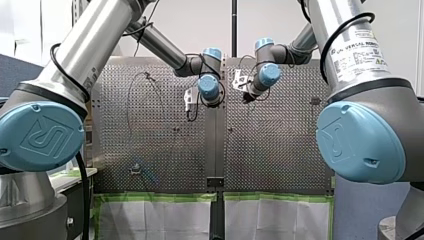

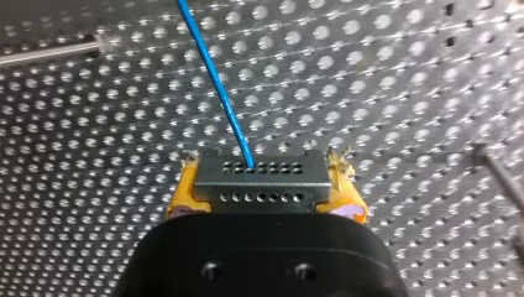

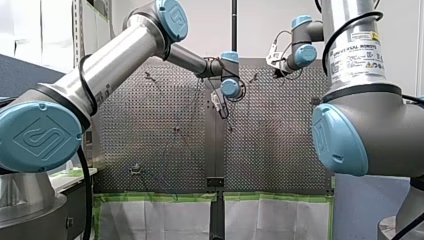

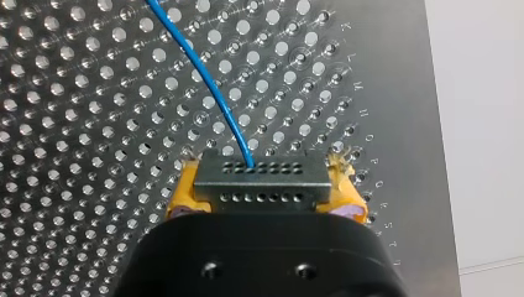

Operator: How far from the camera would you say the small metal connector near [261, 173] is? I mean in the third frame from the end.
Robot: I'd estimate 4.9 in.
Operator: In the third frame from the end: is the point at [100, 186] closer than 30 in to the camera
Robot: Yes
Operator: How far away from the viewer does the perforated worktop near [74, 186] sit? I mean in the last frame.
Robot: The camera is 11.8 in from the perforated worktop near [74, 186].
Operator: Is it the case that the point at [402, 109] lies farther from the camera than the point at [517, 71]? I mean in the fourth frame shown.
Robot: No
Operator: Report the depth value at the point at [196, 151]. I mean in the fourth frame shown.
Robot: That's 11.1 in.
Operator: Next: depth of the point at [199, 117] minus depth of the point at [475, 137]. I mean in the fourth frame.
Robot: -11.8 in, approximately.
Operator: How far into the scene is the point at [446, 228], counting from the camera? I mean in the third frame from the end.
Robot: That's 11.2 in.
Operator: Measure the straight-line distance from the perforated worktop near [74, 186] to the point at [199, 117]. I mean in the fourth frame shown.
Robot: Somewhere around 4.8 in.
